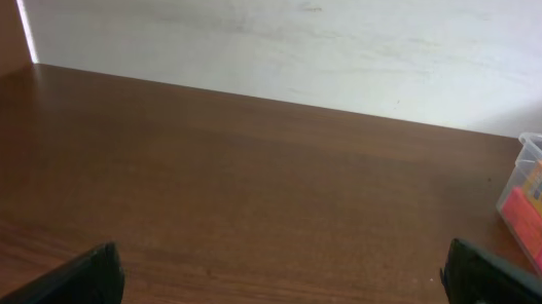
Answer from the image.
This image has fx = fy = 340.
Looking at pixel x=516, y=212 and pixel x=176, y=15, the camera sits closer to pixel x=516, y=212.
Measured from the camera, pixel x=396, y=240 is 35 cm away.
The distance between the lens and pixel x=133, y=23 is 61 cm.
